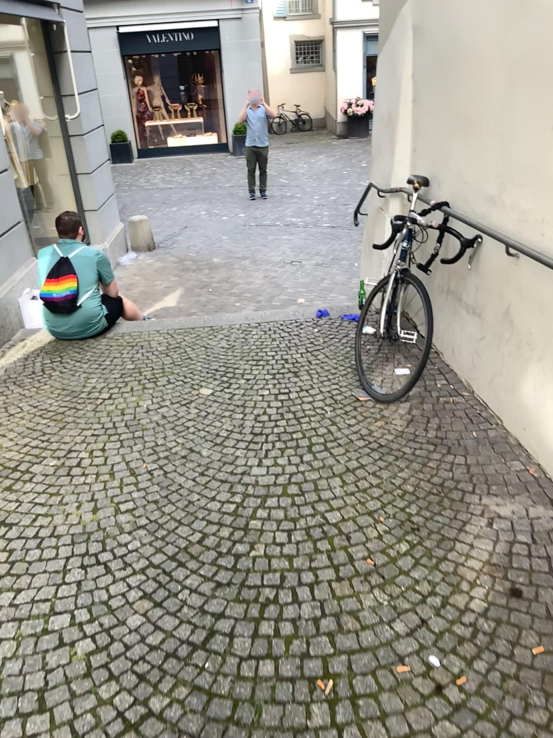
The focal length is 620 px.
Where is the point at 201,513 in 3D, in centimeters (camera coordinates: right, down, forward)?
(-29, 60, 243)

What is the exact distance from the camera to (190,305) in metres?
4.90

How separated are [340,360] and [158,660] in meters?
2.28

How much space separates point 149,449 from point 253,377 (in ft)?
2.94

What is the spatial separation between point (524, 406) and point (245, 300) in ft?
9.08

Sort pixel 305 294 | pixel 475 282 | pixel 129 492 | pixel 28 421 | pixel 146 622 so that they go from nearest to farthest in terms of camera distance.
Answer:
pixel 146 622 → pixel 129 492 → pixel 475 282 → pixel 28 421 → pixel 305 294

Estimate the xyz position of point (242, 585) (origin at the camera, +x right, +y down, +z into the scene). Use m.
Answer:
(-0.11, 0.74, 2.04)

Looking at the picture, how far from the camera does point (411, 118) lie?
3.97m

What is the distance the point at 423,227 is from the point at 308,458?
1395 mm

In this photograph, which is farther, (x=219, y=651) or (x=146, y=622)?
(x=146, y=622)

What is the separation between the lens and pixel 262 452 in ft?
9.28

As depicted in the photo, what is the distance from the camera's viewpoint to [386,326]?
3.85 m

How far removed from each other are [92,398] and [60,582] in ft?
4.96

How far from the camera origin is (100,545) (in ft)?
7.45

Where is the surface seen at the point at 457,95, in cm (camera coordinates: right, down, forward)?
(91, -132, 306)

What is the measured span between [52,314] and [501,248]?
9.82ft

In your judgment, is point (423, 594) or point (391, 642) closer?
point (391, 642)

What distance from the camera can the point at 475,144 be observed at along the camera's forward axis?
2893mm

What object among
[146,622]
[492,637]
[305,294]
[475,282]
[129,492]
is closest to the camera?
[492,637]

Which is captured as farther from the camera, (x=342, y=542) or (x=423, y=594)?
(x=342, y=542)

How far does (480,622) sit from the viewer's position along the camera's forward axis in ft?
5.98

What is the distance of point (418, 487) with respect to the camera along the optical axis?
247 centimetres

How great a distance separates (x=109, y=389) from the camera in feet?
11.7
